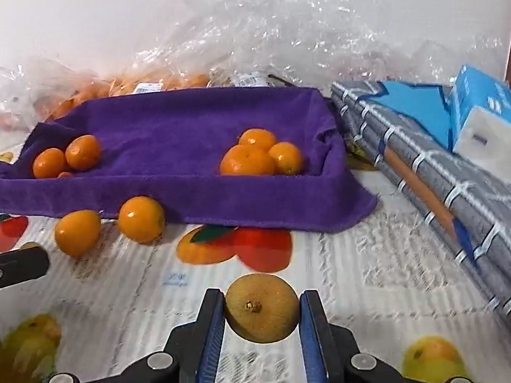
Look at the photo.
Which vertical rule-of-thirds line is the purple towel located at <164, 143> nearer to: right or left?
left
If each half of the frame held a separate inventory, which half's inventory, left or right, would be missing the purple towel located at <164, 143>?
right
